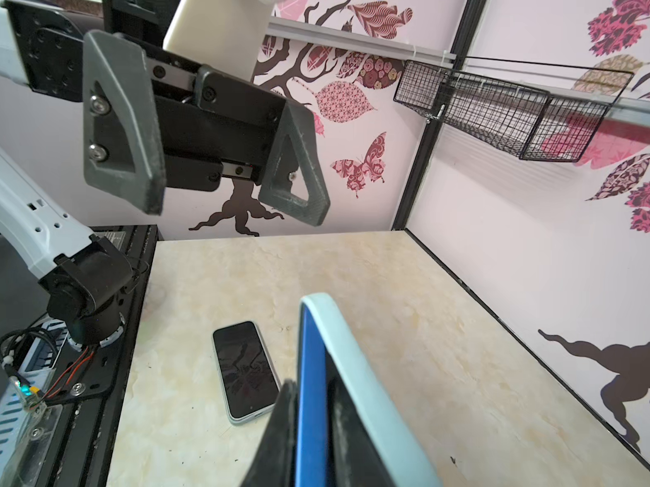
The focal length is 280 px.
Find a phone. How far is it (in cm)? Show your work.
Position in the image: (248, 378)
Opposite edges: (233, 324), (257, 416)
Span in pixels = sqrt((257 - 233)^2 + (416 - 324)^2) = 95 px
Physical span ≈ 14.7 cm
Distance from the camera = focal length * physical span / span in pixels = 280 * 14.7 / 95 = 43.3 cm
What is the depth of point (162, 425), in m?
0.353
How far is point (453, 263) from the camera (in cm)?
76.8
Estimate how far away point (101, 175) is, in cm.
13.2
